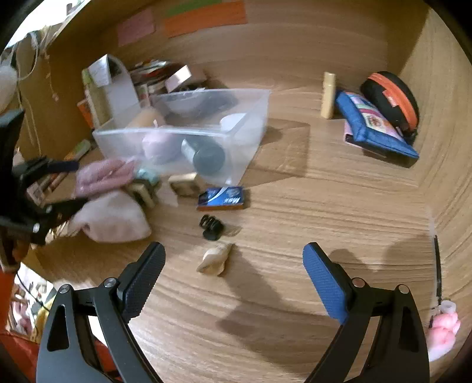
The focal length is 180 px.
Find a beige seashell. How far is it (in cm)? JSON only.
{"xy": [215, 257], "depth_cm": 13.5}
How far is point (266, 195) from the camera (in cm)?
19.5
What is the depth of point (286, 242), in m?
0.152
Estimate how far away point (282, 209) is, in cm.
17.9
